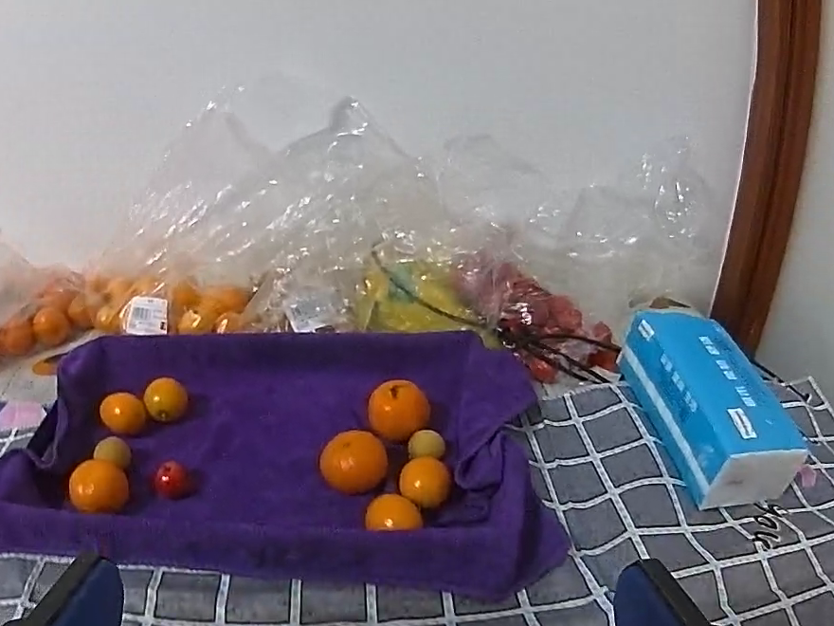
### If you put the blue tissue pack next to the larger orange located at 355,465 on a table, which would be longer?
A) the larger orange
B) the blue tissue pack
B

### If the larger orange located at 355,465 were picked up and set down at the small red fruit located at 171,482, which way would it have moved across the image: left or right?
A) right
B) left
B

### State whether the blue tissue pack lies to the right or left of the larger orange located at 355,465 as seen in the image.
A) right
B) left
A

